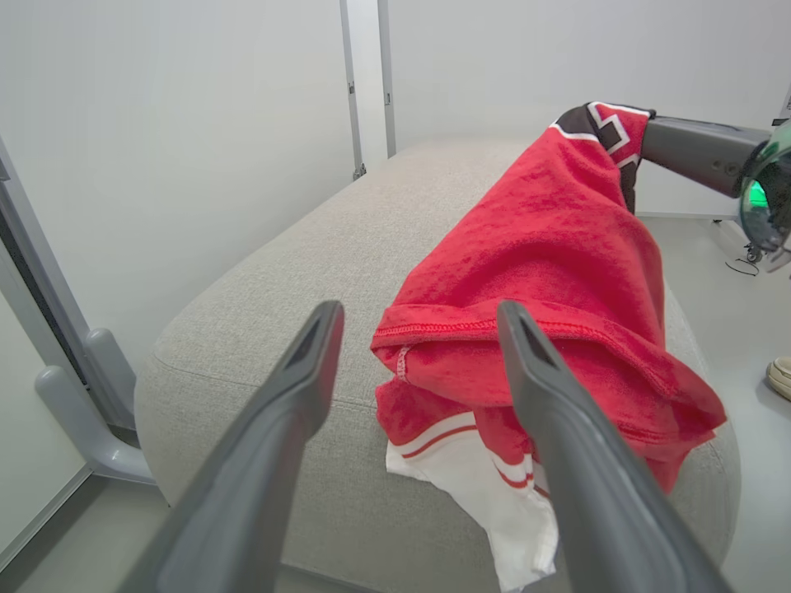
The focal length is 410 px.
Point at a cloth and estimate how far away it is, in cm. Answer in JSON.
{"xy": [548, 248], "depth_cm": 18.1}
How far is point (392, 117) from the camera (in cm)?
143.4
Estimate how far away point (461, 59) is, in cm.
127.0
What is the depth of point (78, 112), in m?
0.52
